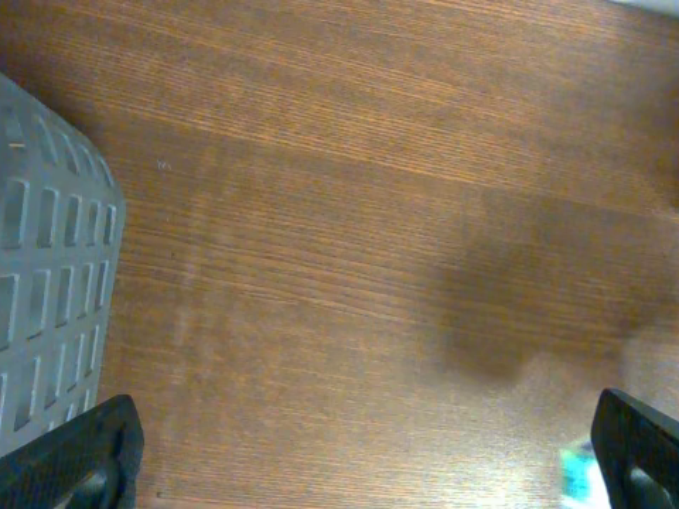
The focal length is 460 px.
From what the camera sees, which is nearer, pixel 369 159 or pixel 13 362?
pixel 13 362

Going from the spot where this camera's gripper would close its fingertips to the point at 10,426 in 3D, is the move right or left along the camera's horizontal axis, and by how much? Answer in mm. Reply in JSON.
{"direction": "left", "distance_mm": 136}

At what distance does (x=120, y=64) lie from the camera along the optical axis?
0.315 m

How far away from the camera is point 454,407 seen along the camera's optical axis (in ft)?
1.060

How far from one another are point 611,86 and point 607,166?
5.9 cm

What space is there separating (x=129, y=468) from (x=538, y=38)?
1.163ft

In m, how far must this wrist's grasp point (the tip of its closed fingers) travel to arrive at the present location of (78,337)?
0.217

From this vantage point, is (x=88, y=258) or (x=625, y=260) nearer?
(x=88, y=258)

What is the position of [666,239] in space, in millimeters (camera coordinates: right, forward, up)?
(245, 326, 11)

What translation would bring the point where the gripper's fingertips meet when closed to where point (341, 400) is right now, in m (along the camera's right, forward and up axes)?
(-0.004, 0.226, -0.068)

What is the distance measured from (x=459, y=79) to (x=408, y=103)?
0.134 feet

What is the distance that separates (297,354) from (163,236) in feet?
0.396

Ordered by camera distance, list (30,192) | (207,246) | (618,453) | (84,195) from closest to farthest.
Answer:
(618,453) < (30,192) < (84,195) < (207,246)

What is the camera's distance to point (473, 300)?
12.70 inches

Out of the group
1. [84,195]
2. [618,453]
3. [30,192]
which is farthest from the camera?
[84,195]

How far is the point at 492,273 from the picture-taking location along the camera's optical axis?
323 mm

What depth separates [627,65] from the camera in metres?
0.323

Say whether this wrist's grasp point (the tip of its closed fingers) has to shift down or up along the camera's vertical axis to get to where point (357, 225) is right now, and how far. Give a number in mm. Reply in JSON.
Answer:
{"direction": "up", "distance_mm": 54}

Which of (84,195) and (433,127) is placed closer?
(84,195)

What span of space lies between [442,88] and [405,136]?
0.143 feet

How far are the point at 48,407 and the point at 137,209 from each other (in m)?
0.137

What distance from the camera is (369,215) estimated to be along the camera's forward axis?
12.60 inches

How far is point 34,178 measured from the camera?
0.185 meters

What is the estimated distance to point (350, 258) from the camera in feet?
1.050

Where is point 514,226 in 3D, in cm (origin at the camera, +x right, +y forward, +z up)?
(12.6, 32.3, 2.0)

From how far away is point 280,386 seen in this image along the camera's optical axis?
320mm

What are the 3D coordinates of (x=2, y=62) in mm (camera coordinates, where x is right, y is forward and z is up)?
(-220, 313, 125)
